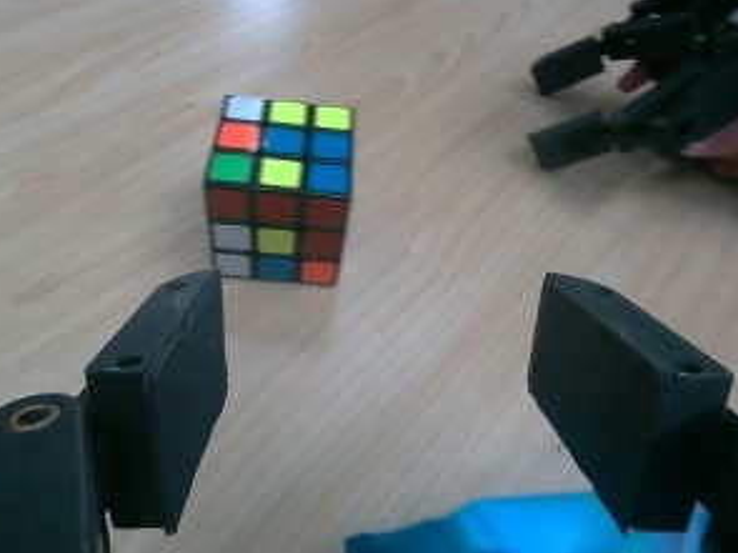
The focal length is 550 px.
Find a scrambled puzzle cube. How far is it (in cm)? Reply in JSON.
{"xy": [281, 161], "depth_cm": 21.0}
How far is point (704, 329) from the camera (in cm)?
25.9
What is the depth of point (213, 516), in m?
0.187
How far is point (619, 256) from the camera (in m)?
0.280
